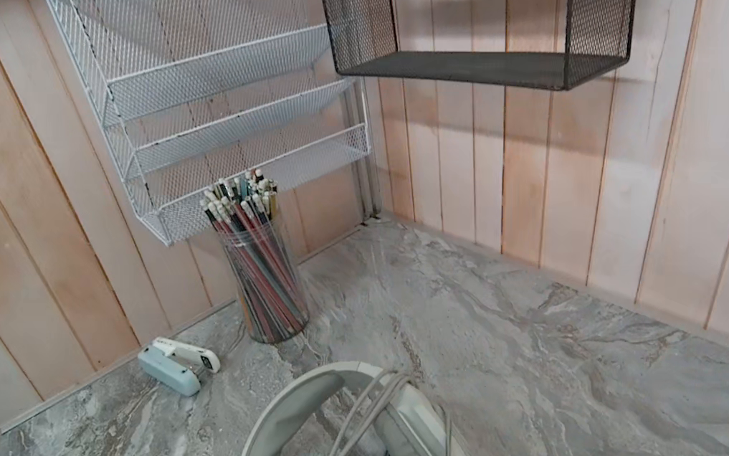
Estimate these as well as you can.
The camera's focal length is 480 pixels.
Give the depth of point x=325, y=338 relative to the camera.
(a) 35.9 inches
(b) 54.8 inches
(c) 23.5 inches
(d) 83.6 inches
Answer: c
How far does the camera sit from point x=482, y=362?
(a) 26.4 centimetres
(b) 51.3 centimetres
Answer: b
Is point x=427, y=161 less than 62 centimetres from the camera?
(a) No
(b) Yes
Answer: a
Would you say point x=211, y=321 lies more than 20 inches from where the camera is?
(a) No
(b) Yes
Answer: b
